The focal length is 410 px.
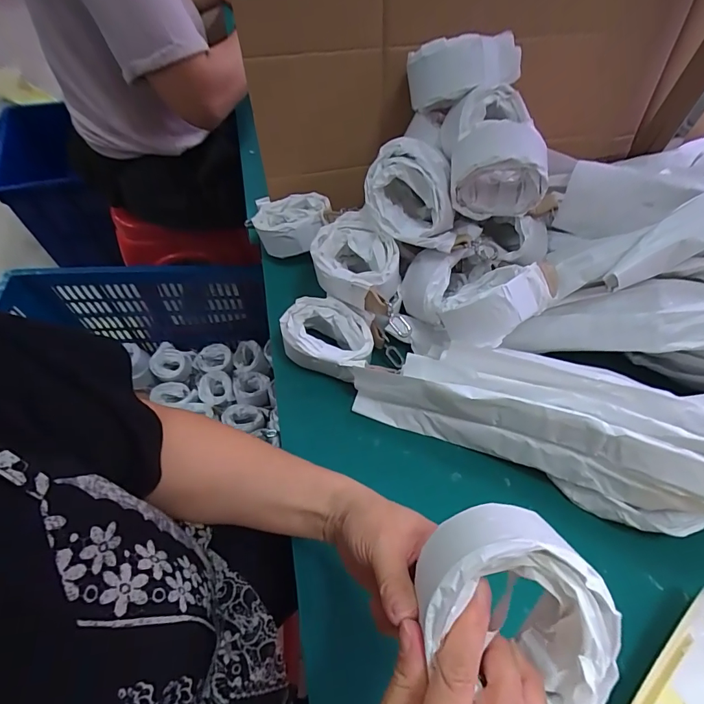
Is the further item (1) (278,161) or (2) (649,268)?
(1) (278,161)

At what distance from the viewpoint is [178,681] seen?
22.4 centimetres

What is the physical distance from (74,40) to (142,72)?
0.181 meters

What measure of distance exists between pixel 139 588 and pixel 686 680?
0.440 meters

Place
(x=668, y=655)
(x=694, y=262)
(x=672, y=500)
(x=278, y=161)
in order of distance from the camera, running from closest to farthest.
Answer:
(x=668, y=655) → (x=672, y=500) → (x=694, y=262) → (x=278, y=161)

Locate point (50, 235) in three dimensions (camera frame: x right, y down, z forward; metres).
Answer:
(-0.988, -0.380, 1.426)

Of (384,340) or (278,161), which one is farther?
(278,161)

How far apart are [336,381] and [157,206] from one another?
0.695m

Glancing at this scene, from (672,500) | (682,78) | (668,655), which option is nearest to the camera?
(668,655)

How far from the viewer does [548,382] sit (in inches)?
15.09

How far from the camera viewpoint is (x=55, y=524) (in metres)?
0.193

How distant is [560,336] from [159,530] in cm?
41.2

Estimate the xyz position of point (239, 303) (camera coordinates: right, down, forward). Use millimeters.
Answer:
(-293, -126, 1109)

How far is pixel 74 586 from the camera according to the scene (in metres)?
0.197

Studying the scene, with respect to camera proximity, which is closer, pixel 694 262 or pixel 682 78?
pixel 694 262

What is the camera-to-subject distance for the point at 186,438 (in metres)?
0.352

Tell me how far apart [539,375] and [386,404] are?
15.9 cm

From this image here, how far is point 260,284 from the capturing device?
1034 millimetres

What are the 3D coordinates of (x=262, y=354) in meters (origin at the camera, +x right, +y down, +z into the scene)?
(-0.253, 0.011, 1.201)

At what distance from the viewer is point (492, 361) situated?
397mm

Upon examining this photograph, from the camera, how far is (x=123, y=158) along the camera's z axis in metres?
0.835

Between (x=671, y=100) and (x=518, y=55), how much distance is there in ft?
1.002

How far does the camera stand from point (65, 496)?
0.200 meters
